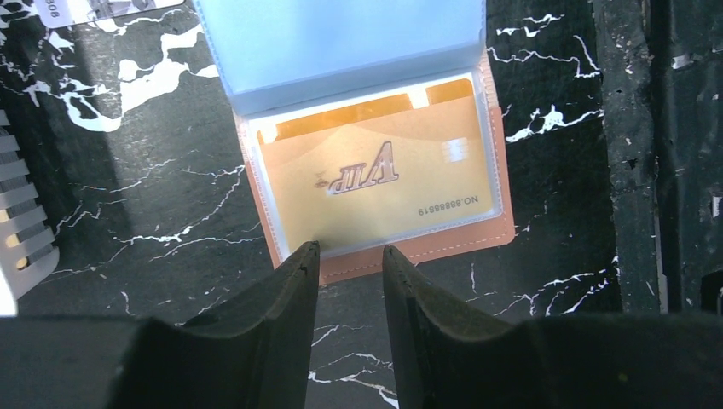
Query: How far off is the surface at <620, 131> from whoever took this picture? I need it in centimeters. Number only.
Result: 17.2
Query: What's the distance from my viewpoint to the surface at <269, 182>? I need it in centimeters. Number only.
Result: 14.4
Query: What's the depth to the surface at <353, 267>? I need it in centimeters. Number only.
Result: 15.7
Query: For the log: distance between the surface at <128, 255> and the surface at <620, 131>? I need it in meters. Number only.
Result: 0.234
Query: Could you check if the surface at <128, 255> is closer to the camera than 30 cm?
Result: yes
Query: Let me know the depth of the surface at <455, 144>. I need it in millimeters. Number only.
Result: 142
